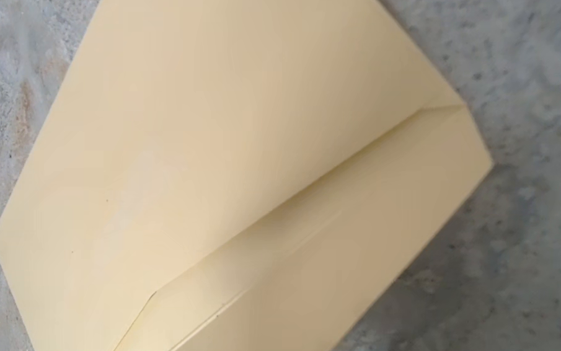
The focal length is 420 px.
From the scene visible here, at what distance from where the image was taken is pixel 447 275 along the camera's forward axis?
9.6cm

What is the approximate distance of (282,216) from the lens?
113mm

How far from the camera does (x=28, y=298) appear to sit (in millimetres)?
203

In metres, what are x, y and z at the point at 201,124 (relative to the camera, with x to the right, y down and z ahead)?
(-0.025, -0.014, 0.126)

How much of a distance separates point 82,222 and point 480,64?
0.15m

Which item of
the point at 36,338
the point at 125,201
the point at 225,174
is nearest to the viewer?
the point at 225,174

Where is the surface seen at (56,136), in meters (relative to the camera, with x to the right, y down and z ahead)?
(-0.098, -0.015, 0.174)

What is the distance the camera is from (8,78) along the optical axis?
7.68 inches

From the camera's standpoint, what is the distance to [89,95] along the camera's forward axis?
0.16 meters

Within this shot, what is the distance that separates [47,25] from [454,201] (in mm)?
173

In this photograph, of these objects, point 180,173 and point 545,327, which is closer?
point 545,327

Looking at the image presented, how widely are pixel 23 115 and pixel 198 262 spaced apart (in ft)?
0.41

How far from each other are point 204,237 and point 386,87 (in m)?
0.07

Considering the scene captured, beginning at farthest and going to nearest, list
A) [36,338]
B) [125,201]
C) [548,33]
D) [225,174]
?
[36,338], [125,201], [225,174], [548,33]

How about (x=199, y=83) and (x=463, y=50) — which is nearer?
(x=463, y=50)

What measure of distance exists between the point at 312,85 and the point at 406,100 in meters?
0.02

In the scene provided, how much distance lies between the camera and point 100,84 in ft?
0.50

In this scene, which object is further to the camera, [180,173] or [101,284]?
[101,284]

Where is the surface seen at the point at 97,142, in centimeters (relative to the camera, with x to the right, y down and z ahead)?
(-7.3, -1.1, 15.7)

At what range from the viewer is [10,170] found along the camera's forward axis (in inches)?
7.97

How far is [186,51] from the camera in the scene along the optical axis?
0.13 m

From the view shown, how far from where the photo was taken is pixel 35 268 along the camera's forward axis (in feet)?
0.64

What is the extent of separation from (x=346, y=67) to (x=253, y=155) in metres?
0.03
